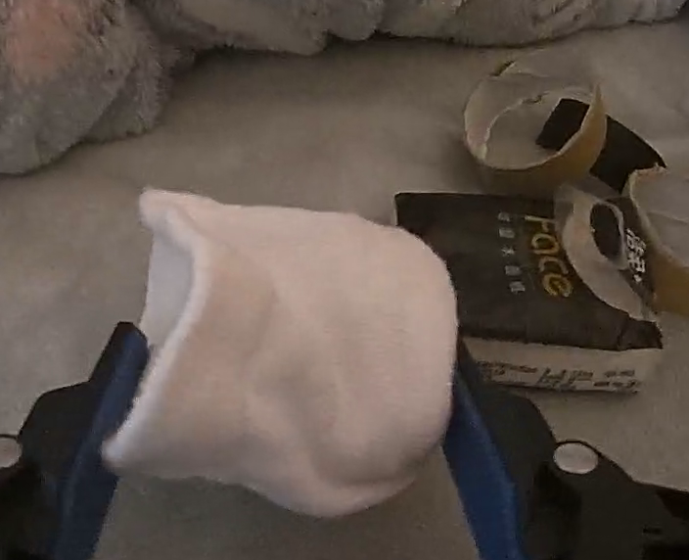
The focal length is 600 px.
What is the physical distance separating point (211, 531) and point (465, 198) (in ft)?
0.36

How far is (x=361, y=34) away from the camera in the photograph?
0.20 meters

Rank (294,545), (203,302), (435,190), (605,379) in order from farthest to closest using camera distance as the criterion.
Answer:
(435,190)
(605,379)
(294,545)
(203,302)

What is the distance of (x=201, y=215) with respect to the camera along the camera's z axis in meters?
0.09

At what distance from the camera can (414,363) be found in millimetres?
98

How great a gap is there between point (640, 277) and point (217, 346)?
0.12m

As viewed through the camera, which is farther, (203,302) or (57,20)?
(57,20)

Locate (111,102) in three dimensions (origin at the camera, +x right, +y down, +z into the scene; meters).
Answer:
(-0.068, -0.051, 0.161)

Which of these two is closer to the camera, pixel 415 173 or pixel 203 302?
pixel 203 302

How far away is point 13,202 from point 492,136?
5.93 inches

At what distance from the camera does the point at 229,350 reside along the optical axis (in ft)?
0.26

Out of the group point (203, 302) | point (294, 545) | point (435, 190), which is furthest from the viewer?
point (435, 190)

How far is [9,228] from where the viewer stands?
0.15 meters

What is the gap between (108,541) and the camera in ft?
0.35

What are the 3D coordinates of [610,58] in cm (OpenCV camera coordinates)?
(12.9, -9.9, 25.2)

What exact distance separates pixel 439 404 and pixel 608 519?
3.6 centimetres

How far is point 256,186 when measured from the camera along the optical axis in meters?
0.17

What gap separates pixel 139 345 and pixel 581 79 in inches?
6.23

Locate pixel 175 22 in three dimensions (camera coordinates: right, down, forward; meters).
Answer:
(-0.050, -0.076, 0.162)

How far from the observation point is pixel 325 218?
10.8 cm

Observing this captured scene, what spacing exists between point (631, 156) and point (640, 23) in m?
0.15

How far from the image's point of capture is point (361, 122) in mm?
197

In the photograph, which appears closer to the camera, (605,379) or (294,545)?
(294,545)
